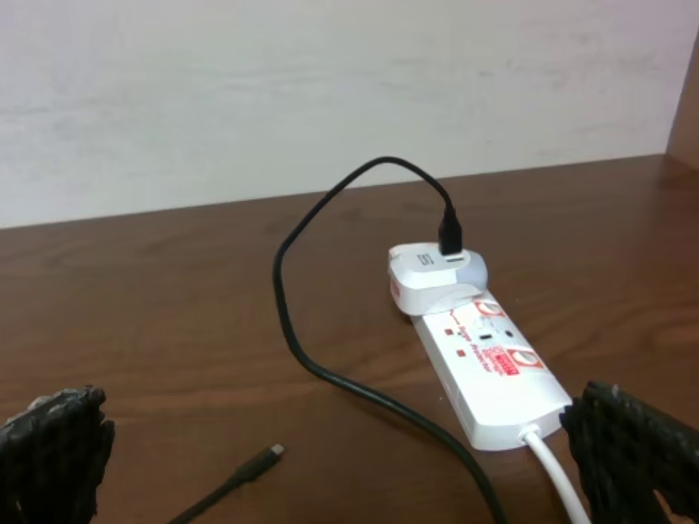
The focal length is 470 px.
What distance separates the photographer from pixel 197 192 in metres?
0.590

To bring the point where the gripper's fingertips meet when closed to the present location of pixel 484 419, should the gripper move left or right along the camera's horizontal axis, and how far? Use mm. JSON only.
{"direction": "right", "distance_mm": 81}

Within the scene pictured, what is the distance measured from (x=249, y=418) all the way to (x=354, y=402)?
6.9 centimetres

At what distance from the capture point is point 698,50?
608 millimetres

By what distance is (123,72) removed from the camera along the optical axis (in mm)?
509

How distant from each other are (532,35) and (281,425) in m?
0.531

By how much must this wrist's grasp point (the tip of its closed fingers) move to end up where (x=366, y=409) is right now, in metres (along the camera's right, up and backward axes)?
(0.015, -0.061, -0.212)

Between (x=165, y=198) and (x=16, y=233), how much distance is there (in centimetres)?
18.5

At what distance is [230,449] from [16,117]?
47.2 centimetres

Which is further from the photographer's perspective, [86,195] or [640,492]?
[86,195]

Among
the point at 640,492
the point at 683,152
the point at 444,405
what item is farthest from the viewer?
the point at 683,152

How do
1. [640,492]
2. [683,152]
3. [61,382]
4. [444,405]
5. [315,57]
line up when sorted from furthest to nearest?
[683,152] → [315,57] → [61,382] → [444,405] → [640,492]

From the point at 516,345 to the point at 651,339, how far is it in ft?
0.372

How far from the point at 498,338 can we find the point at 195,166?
16.44 inches

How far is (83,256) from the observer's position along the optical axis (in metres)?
0.501

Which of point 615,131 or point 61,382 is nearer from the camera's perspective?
point 61,382

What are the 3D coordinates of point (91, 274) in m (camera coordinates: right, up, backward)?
(-0.265, -0.013, -0.470)

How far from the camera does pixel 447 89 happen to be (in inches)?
22.97

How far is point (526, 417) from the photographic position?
27.4cm

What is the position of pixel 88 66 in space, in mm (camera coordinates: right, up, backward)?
(-287, 215, -500)

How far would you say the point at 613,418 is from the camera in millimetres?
81

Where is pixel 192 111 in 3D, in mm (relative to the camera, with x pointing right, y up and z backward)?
(-183, 176, -541)

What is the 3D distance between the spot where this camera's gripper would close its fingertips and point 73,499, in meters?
0.048

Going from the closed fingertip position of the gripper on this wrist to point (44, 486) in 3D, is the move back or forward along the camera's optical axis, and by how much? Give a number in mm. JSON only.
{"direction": "back", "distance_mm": 19}

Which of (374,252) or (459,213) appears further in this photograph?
(459,213)

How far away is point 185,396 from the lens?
323 mm

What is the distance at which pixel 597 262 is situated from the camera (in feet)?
1.464
